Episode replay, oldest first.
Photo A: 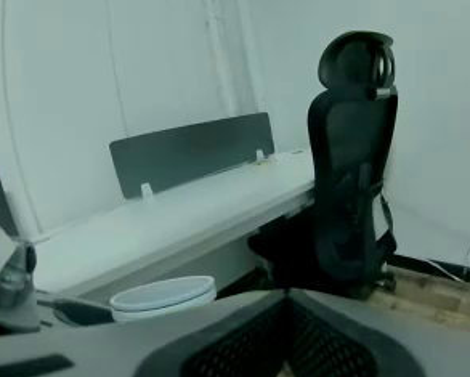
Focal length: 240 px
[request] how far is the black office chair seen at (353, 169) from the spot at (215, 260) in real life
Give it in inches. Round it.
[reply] Approximately 36in
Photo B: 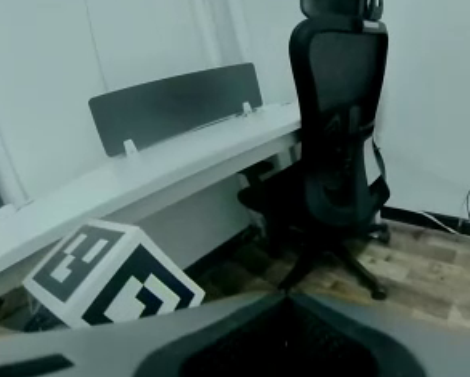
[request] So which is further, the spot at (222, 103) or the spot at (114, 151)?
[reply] The spot at (222, 103)
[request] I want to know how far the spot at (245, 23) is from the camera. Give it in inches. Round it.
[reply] Approximately 47in
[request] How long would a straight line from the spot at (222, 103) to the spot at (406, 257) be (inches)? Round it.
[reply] Approximately 46in
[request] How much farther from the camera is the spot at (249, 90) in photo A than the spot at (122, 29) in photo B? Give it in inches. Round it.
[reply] 15in
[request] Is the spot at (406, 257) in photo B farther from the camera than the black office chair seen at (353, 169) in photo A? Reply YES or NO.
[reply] YES
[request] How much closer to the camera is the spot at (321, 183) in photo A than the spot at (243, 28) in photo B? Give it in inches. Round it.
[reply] 21in
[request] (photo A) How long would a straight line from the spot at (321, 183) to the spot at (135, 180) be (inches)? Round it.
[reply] Approximately 29in
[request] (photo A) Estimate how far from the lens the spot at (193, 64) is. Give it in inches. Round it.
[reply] Approximately 47in
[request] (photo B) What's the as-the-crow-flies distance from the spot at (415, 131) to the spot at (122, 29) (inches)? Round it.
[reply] Approximately 56in
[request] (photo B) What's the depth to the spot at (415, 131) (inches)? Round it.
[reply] Approximately 35in
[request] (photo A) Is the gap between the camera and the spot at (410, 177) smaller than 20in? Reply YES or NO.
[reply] NO
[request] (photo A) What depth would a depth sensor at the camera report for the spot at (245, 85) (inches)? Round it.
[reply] Approximately 53in
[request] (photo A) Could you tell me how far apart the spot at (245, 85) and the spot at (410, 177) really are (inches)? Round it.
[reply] Approximately 40in
